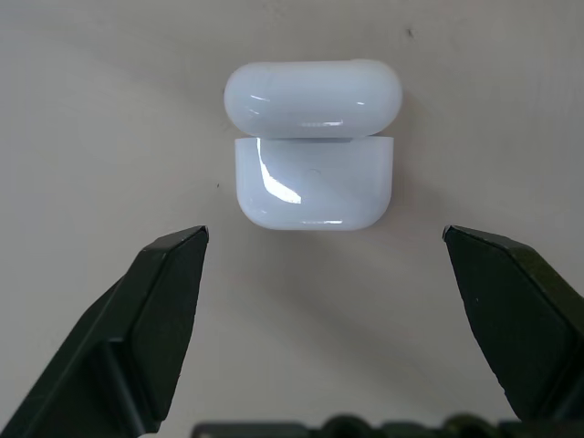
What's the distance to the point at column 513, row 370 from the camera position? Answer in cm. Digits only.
7.2
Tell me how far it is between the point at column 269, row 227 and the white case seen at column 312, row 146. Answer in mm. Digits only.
29
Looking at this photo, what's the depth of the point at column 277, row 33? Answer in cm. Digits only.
12.2
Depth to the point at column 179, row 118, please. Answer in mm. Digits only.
130
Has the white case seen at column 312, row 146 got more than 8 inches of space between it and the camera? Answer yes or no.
No.
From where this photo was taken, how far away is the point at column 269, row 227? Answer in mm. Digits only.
115
